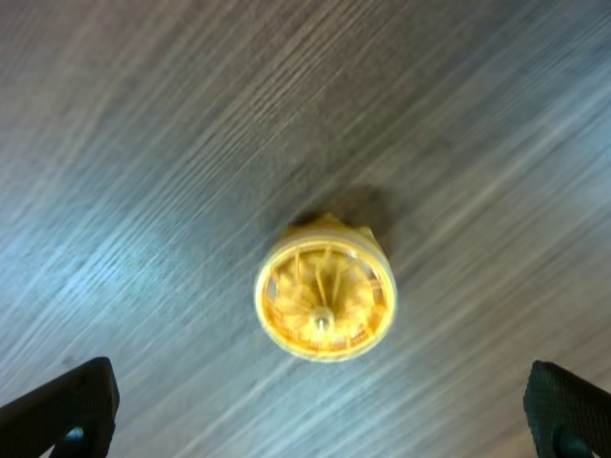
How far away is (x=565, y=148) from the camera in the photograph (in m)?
0.144

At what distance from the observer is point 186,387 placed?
200mm

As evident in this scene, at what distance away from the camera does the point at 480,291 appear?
167 mm

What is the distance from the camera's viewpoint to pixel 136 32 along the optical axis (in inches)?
5.74

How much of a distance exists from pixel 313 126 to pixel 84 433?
11.3 centimetres

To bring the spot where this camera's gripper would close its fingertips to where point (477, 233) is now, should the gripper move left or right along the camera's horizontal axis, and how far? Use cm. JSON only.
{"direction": "right", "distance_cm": 6.3}

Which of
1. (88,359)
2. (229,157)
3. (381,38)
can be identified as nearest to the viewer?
(381,38)

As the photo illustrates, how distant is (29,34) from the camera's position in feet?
0.492

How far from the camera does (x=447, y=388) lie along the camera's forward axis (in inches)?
7.31

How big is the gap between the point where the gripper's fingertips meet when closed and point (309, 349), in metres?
0.062

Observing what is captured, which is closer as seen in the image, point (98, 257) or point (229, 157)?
point (229, 157)

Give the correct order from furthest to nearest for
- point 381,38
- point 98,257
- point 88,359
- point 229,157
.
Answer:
1. point 88,359
2. point 98,257
3. point 229,157
4. point 381,38

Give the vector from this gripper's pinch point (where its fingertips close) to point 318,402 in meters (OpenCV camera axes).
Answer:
(0.002, 0.048, 0.101)

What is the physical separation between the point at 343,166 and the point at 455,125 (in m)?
0.043

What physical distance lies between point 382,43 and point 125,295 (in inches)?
5.80

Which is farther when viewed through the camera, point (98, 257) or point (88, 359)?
point (88, 359)

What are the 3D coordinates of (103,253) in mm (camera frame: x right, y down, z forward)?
(-85, 11, 178)

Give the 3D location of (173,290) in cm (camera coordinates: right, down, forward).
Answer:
(-5.7, 2.7, 18.1)

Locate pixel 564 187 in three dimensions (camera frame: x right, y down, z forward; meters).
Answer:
(0.097, -0.015, 0.149)

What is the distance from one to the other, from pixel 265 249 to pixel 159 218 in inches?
1.76

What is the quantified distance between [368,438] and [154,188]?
6.03 inches

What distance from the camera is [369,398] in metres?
0.192

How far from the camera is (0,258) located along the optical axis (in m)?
0.184

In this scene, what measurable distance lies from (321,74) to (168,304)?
0.382 feet

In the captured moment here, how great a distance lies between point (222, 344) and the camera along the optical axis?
18.9cm

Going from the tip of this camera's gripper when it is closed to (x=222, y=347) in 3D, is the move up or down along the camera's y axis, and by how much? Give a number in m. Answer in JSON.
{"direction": "down", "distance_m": 0.020}
